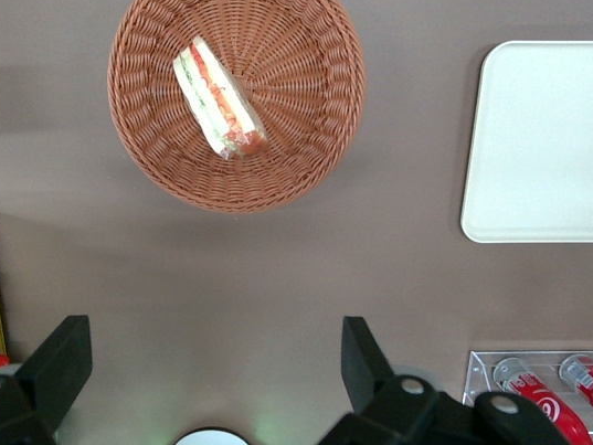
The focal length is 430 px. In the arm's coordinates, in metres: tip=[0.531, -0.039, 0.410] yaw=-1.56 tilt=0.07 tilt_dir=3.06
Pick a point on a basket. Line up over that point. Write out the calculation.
Basket: at (272, 22)
Where the gripper would land: (242, 151)
Gap right in the image ≈ 0.037 m
Gap up in the image ≈ 0.158 m
Image right, in the arm's axes = (cos(yaw), sin(yaw)) = (cos(-1.56), sin(-1.56)) = (0.011, -1.000)
Image up, in the arm's axes = (-sin(yaw), cos(yaw)) = (1.000, 0.011)
Move = gap right × image right + gap up × image up = 0.037 × (0.011, -1.000) + 0.158 × (1.000, 0.011) = (0.158, -0.035) m
Goal = tip + move = (0.531, -0.039) + (0.158, -0.035) = (0.689, -0.074) m
Distance to move = √(0.158² + (-0.035)²) = 0.162 m
Lined up before the move (within 0.02 m)? 0.162 ≥ 0.02, so no
